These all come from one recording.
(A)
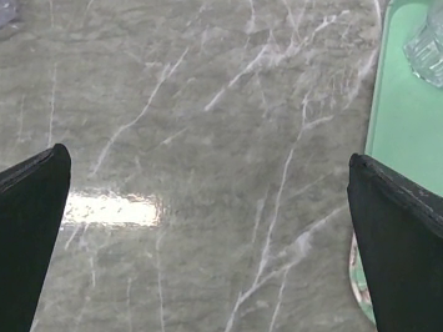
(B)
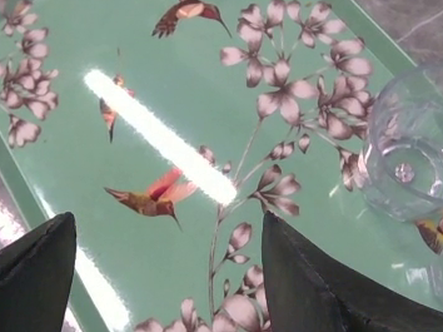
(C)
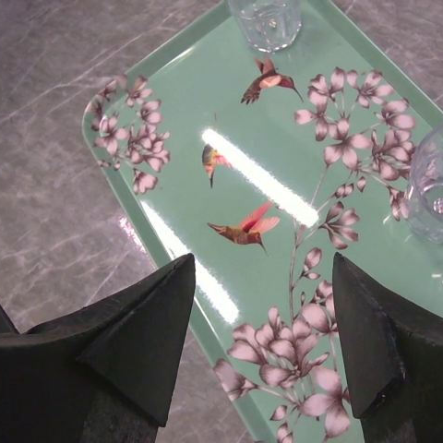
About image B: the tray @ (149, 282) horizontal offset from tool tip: 20 mm left
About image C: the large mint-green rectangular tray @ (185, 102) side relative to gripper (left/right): left
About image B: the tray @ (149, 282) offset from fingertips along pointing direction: 83 mm
